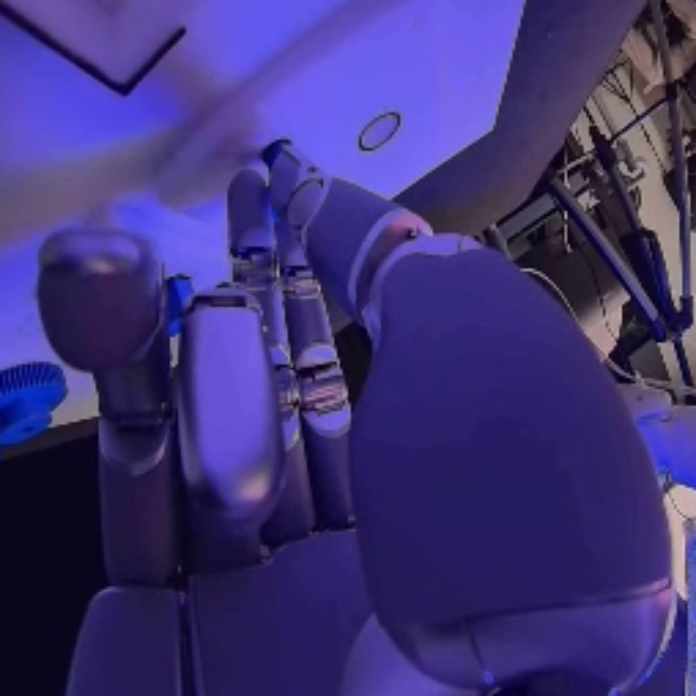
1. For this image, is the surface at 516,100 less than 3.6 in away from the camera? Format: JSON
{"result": false}
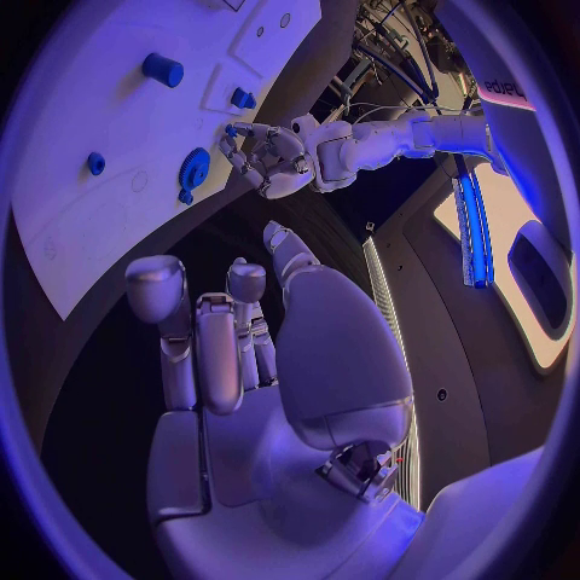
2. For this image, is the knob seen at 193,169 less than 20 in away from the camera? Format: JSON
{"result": true}
